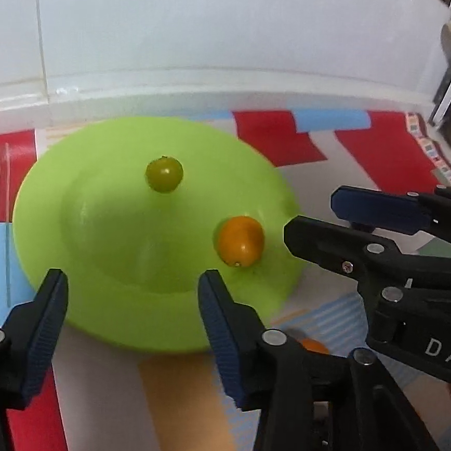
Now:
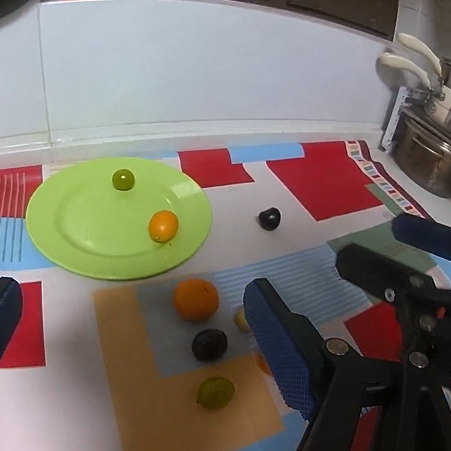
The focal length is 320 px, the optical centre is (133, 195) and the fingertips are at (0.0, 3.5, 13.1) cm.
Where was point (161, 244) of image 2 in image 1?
[241, 272]
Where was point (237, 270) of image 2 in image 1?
[332, 307]
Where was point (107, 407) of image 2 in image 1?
out of view
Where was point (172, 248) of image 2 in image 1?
[256, 276]
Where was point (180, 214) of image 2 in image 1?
[263, 220]
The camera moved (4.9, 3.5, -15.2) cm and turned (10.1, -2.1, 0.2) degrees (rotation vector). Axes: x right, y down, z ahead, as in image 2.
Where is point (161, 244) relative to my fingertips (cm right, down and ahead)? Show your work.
In image 1: (241, 272)
Lens distortion: small
Without the rotation = (241, 272) rotated by (-10.1, 2.1, -0.2) degrees = (262, 336)
Disparity in x = 262 − 161 = 101 px
Pixels from centre = 262 − 133 = 129 px
Depth = (focal length × move right − pixels from centre × move ahead) ÷ disparity = (320 × 4.9 − 129 × (-15.2)) ÷ 101 = (1568 − (-1960.8)) ÷ 101 = 3528.8 ÷ 101 = 34.9 cm
Right of the camera = (x − centre x) × depth ÷ focal length = (161 − 133) × 34.9 ÷ 320 = 3.1 cm
Down from the camera = (y − centre y) × depth ÷ focal length = (244 − 195) × 34.9 ÷ 320 = 5.3 cm
Offset = (right, down, depth) − fingertips = (3.1, 5.3, 34.9) − (0.0, 3.5, 13.1) = (3.1, 1.8, 21.8) cm
Would closing now pinch that exact spot? no
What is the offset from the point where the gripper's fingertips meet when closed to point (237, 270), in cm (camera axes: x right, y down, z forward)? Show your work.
In image 1: (332, 307)
Lens distortion: too large to triangulate
Estimated depth ≈ 32.7 cm
Right of the camera ≈ 11.3 cm
Down from the camera ≈ 8.1 cm
Offset = (right, down, depth) − fingertips = (11.3, 8.1, 32.7) − (0.0, 3.5, 13.1) = (11.3, 4.6, 19.6) cm
Would closing now pinch that exact spot? no
